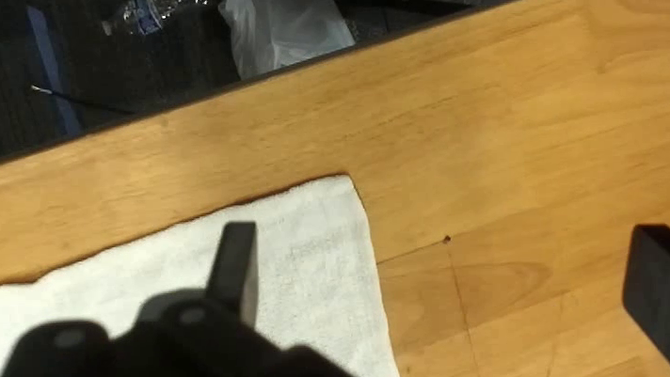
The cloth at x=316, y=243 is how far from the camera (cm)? 45.0 cm
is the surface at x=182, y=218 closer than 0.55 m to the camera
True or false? true
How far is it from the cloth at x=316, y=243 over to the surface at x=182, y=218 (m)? 0.088 m
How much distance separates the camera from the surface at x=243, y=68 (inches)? 44.2 in
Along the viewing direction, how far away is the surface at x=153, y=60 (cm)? 120.5 cm
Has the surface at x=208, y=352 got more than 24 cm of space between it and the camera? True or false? false
